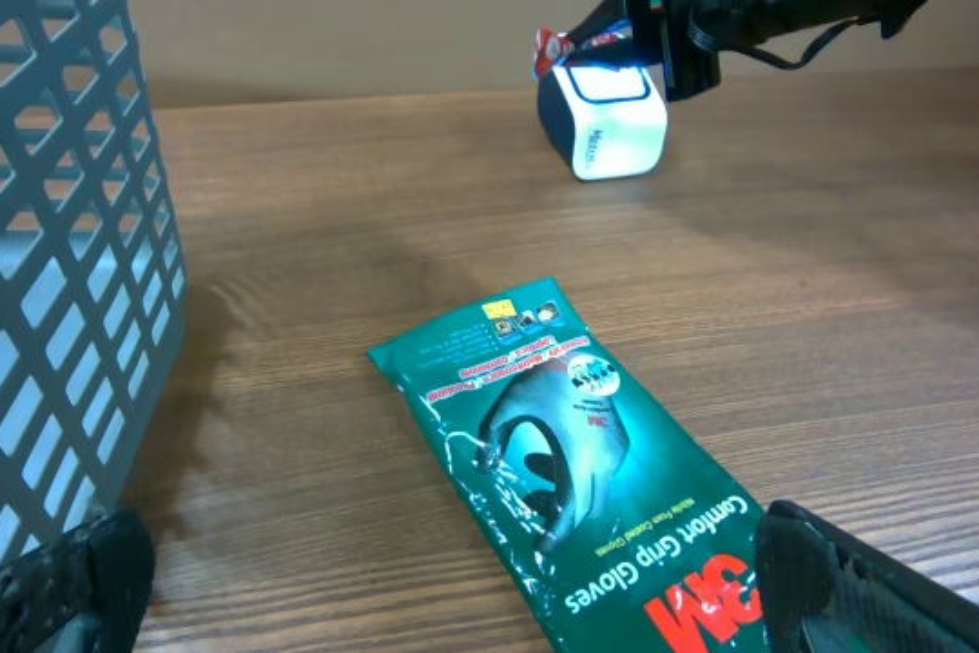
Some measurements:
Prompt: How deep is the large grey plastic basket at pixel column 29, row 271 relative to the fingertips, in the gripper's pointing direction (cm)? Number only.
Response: 11.1

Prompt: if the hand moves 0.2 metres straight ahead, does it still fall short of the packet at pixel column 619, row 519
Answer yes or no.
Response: No

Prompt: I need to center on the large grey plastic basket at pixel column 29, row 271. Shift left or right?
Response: left

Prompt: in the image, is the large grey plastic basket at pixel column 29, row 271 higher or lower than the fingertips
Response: Higher

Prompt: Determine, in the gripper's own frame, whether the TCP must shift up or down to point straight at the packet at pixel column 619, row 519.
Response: down

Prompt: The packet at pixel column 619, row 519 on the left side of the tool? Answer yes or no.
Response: No

